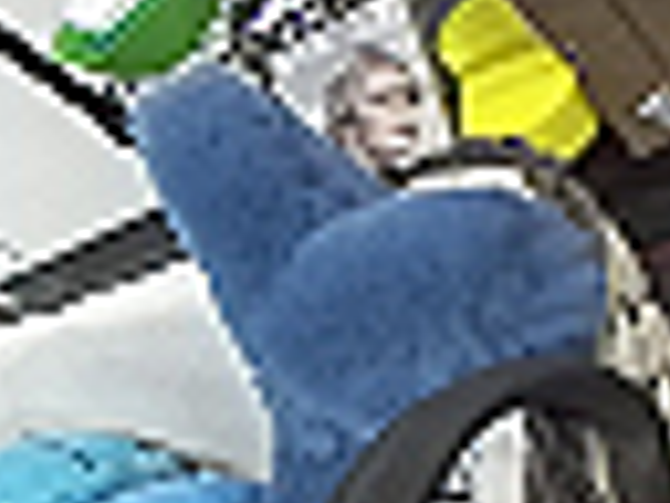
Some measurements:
Could you estimate how far the point at (26, 162) is from the camera?
A. 17 cm
B. 169 cm
C. 37 cm
D. 79 cm
B
What's the camera's distance to the point at (444, 68)?
A. 53 cm
B. 431 cm
C. 106 cm
D. 214 cm
C
Estimate how far from the lens the point at (612, 47) is.
A. 87 cm
B. 292 cm
C. 48 cm
D. 160 cm
A
how far away is the point at (26, 162) from the point at (476, 99)
A. 178 cm
B. 58 cm
C. 101 cm
C
How far does the camera sit from the point at (120, 68)?
A. 129 cm
B. 194 cm
C. 85 cm
D. 57 cm
C
please estimate depth for the point at (15, 162)
A. 380 cm
B. 169 cm
C. 254 cm
B
what's the real distance the point at (476, 68) to the point at (15, 162)
A. 209 cm
B. 101 cm
C. 49 cm
B
what is distance of the point at (476, 99) to the camera
A. 98 cm
B. 56 cm
A
